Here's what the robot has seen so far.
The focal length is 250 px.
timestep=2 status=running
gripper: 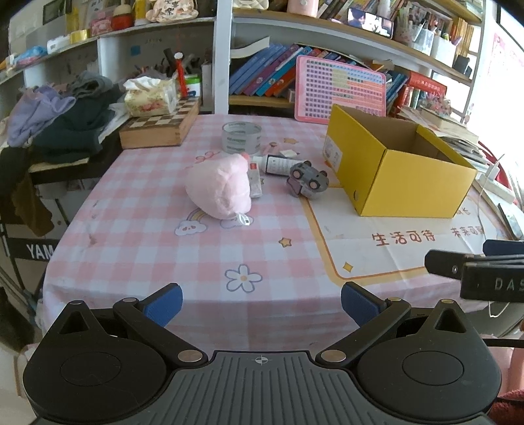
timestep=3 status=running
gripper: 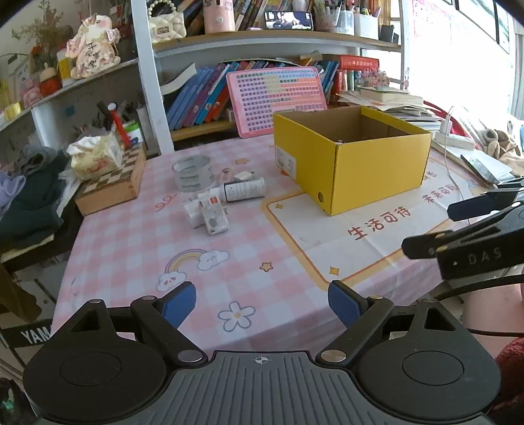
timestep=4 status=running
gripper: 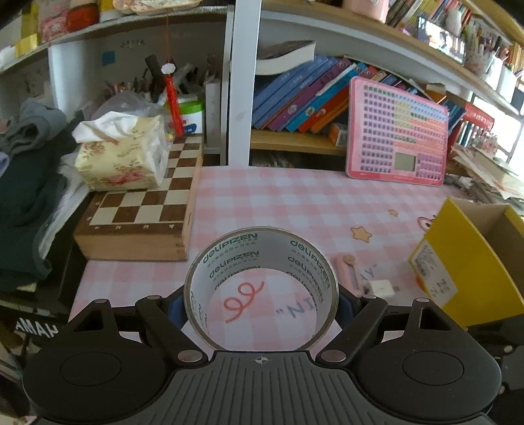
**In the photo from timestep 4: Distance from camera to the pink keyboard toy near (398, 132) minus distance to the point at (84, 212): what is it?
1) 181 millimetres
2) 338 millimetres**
1

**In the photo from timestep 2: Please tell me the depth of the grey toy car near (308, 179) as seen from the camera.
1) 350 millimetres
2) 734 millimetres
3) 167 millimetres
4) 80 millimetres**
1

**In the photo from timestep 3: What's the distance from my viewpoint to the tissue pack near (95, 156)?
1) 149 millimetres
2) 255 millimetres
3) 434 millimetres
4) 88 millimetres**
3

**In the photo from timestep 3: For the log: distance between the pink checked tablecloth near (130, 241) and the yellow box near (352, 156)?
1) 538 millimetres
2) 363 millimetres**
2

